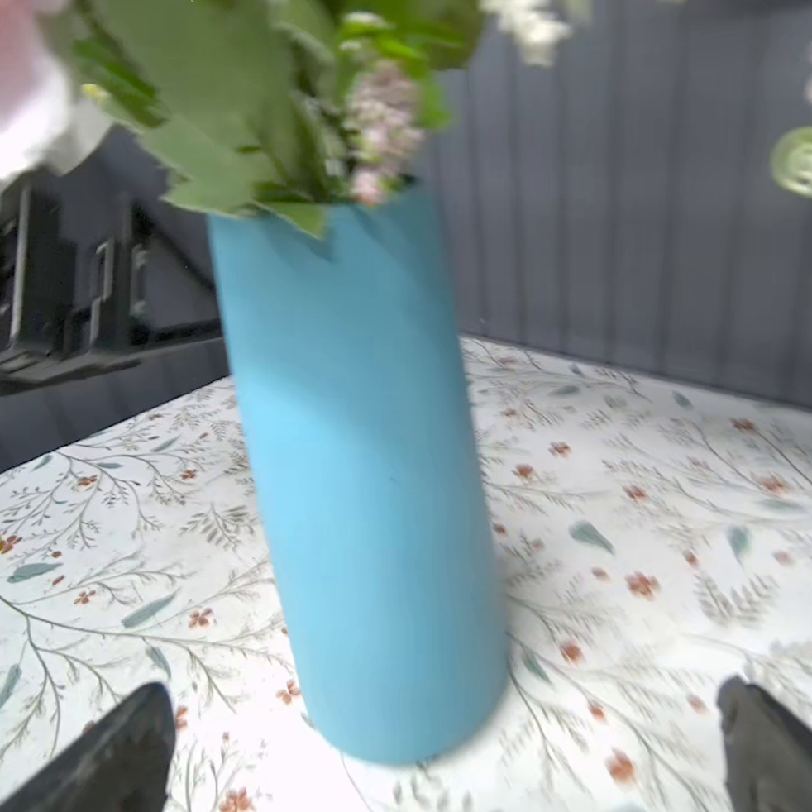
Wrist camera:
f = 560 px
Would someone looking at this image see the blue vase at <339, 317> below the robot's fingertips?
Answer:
no
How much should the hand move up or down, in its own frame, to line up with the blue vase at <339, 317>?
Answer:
up: 0.036 m
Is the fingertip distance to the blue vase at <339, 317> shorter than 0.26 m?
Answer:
yes
